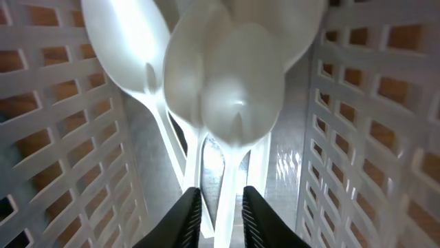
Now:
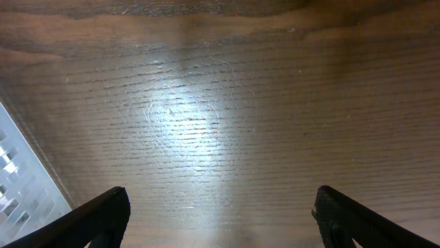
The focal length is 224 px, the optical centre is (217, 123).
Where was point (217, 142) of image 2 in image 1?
out of view
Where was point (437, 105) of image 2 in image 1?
out of view
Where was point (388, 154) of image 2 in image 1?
out of view
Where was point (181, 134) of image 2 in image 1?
out of view
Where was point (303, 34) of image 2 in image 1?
out of view
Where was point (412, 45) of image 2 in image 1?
out of view
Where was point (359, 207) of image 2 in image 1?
on the gripper
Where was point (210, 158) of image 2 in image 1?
out of view
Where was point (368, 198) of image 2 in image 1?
out of view
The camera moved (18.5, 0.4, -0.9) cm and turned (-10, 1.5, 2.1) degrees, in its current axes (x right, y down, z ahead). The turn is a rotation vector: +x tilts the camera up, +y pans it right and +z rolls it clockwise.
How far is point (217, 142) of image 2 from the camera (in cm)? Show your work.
Match in image 1: out of view, so can't triangulate
Depth ≈ 15.6 cm
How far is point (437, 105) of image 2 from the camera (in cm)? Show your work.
Match in image 1: out of view, so can't triangulate
Depth ≈ 13.6 cm
